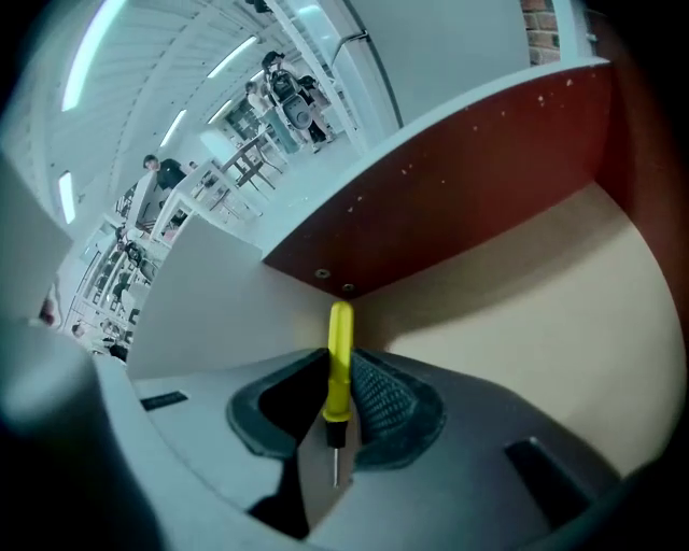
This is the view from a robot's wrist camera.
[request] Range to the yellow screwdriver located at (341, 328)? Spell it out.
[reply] One hundred thirteen millimetres
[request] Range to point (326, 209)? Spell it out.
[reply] Seventy-seven millimetres
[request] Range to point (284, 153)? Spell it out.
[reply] Two thousand five hundred sixteen millimetres
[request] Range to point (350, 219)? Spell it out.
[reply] Eighty-two millimetres
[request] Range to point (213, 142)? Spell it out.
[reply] Two thousand five hundred fifty-two millimetres
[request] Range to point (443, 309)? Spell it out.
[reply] One hundred eight millimetres
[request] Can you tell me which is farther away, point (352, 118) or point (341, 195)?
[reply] Point (352, 118)
